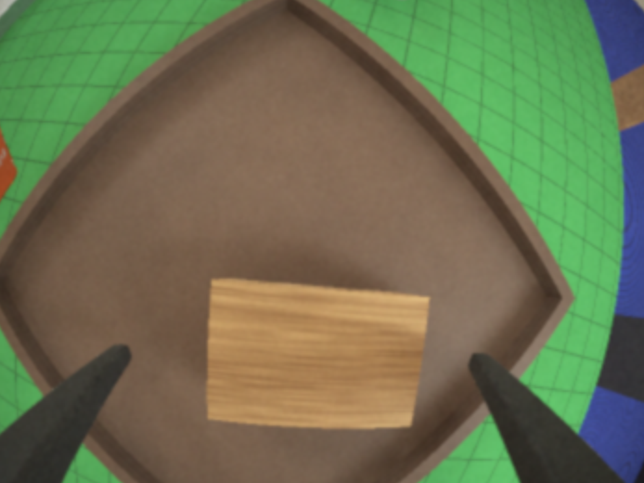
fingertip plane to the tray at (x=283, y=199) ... 2.7 cm
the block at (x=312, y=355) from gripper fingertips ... 1.0 cm
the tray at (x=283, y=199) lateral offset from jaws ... left 0.4 cm
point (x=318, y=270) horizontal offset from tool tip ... right 0.6 cm
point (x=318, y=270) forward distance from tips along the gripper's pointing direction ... 2.0 cm
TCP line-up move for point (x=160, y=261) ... left 3.9 cm / up 2.1 cm
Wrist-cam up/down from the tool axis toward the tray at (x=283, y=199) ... up
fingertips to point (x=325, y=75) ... right 0.8 cm / up 7.4 cm / forward 4.6 cm
